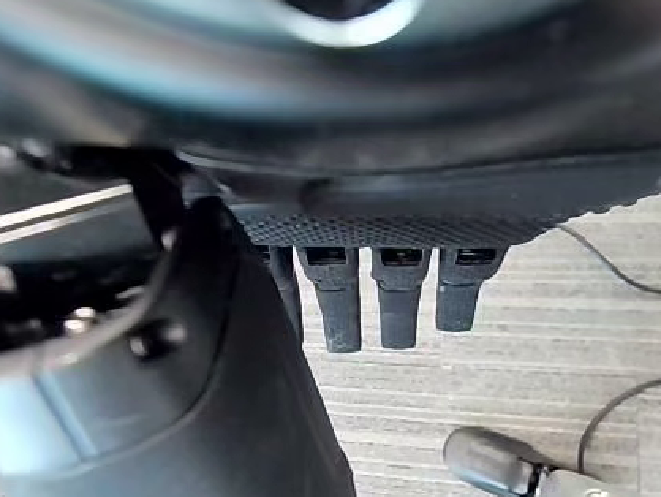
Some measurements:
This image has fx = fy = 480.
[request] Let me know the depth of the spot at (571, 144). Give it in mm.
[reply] 60 mm
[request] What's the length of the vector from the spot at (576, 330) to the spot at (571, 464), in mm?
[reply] 171 mm
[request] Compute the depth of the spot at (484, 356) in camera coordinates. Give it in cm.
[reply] 62.6 cm
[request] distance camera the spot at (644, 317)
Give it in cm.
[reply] 56.9 cm
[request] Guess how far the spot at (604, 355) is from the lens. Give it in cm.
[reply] 57.4 cm
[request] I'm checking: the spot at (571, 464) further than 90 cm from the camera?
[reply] No
